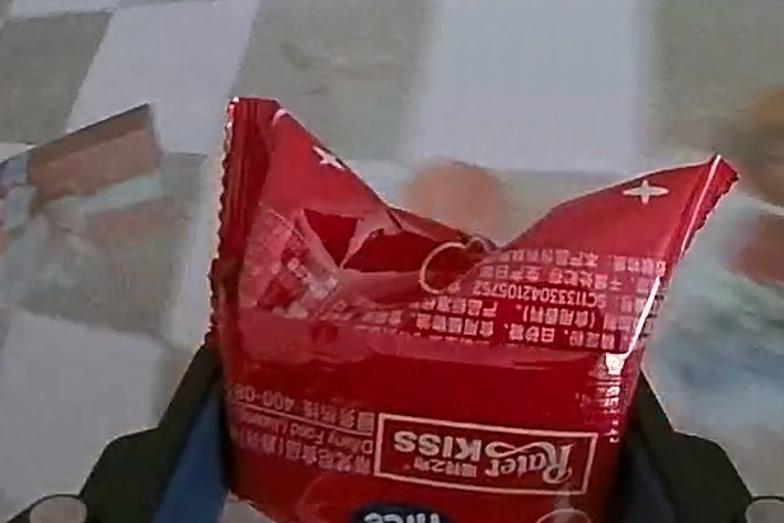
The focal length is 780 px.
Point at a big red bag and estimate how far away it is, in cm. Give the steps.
Location: (430, 390)
Edges: (213, 328), (634, 384)
Apparent span = √((634 - 213)² + (384 - 328)²) = 425 px
Real span ≈ 5.1 cm
Distance from the camera = focal length × real span / apparent span = 780 × 5.1 / 425 = 9.4 cm
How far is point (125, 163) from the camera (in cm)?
25.2
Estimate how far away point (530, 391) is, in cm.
8.4
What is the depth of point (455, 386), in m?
0.085
